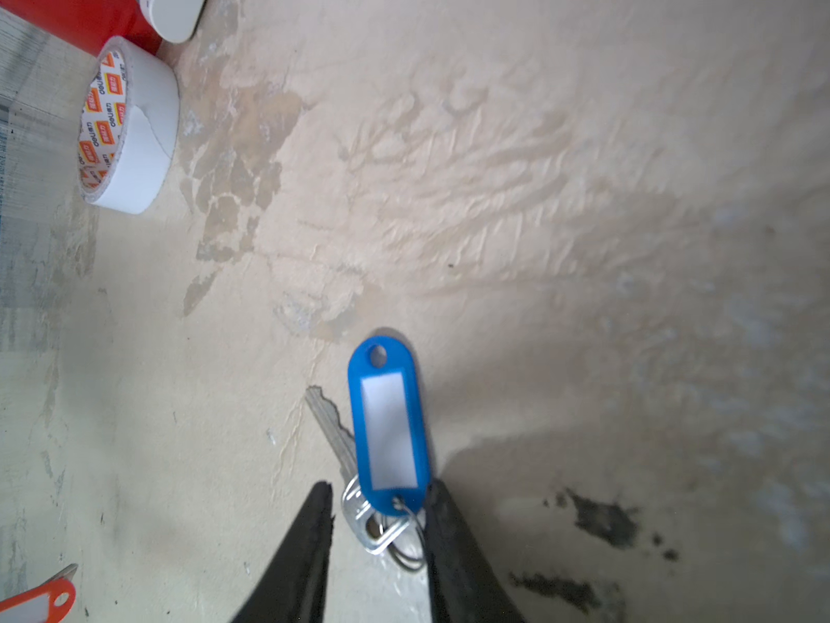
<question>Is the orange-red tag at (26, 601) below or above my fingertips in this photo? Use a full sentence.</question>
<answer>In the photo, the orange-red tag at (26, 601) is below the fingertips.</answer>
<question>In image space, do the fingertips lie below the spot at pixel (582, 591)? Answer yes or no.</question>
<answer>No.</answer>
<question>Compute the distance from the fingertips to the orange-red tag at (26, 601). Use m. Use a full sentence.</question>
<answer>The distance from the fingertips to the orange-red tag at (26, 601) is 0.236 m.</answer>
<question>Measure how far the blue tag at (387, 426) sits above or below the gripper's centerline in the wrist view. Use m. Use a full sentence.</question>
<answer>To bring the jaws onto the blue tag at (387, 426) vertically in the wrist view, the gripper should travel 0.011 m up.</answer>
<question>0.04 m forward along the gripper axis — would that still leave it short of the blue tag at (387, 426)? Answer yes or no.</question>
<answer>no</answer>
